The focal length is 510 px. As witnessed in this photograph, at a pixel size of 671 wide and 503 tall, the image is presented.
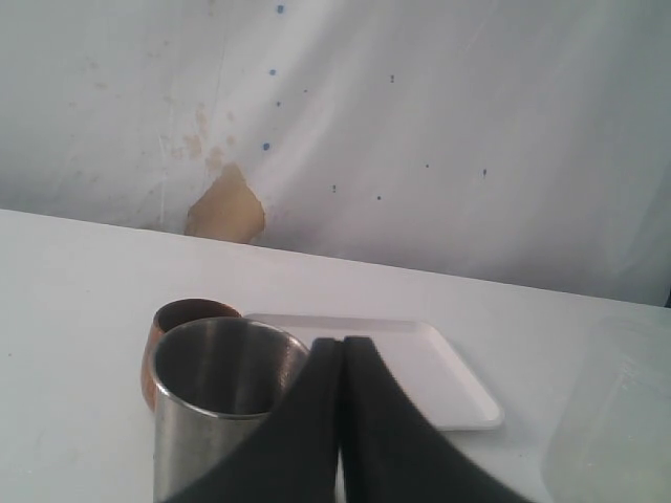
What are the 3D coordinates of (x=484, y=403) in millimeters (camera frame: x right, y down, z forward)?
(145, 169, 499)

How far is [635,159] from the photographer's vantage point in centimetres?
81.1

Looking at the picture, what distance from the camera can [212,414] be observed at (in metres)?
0.249

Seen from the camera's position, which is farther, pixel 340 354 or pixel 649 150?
pixel 649 150

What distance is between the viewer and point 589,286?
0.910 m

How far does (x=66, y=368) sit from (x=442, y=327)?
41.6cm

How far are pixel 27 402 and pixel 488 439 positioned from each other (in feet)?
1.236

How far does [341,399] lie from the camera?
0.094m

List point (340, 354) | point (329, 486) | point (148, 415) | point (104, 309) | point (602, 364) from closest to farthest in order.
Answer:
point (329, 486) < point (340, 354) < point (148, 415) < point (104, 309) < point (602, 364)

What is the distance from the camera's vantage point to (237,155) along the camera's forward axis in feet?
2.498

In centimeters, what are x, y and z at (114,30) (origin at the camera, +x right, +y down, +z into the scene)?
(-28.6, -25.8, 68.0)

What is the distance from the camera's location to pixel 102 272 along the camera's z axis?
0.608m

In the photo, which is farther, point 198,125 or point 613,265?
point 613,265

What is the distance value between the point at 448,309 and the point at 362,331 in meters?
0.163

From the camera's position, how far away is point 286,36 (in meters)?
0.698

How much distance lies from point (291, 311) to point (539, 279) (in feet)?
1.619

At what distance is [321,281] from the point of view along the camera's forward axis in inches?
27.90
